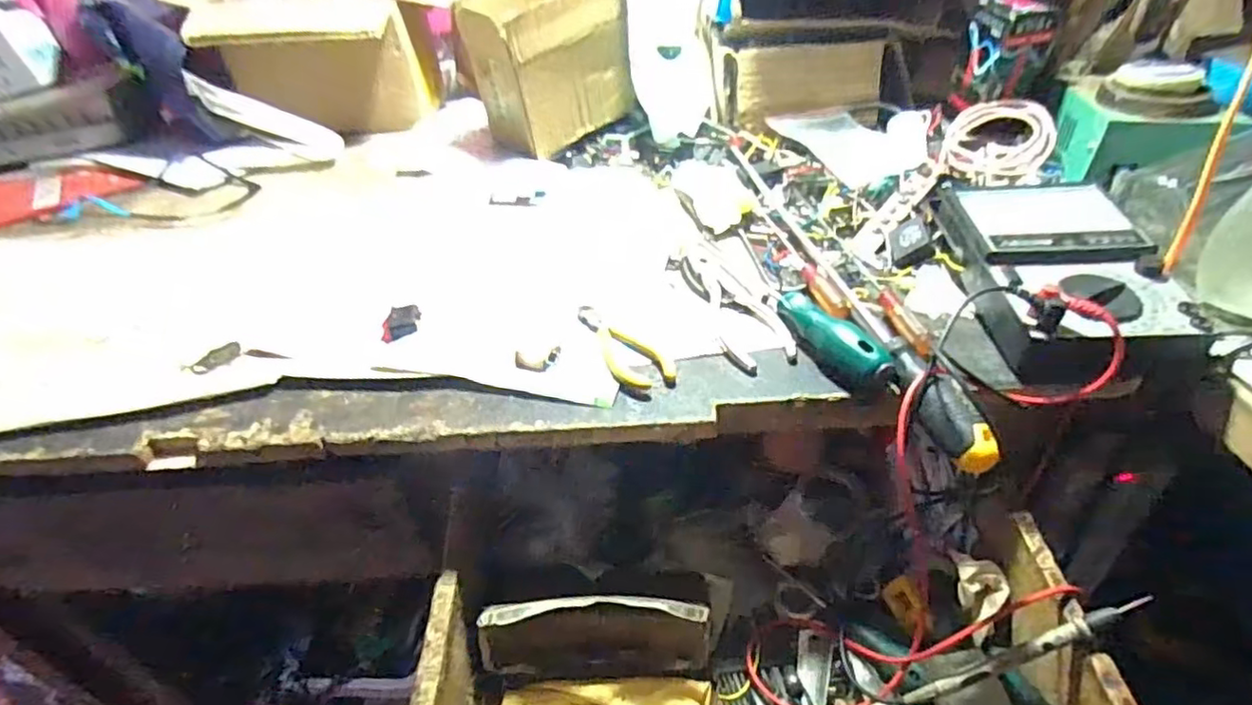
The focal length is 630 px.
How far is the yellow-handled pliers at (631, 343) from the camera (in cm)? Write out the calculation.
Edges: (578, 318), (677, 380)
Physical size across the view ≈ 8.1 cm
Size in the image = √((677 − 578)² + (380 − 318)²) = 117 px
Depth = focal length × physical size / size in the image = 630 × 8.1 / 117 = 43.6 cm
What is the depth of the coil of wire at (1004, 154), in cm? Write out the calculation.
Edges: (944, 135), (1056, 140)
Physical size across the view ≈ 10.2 cm
Size in the image = √((1056 − 944)² + (140 − 135)²) = 112 px
Depth = focal length × physical size / size in the image = 630 × 10.2 / 112 = 57.4 cm
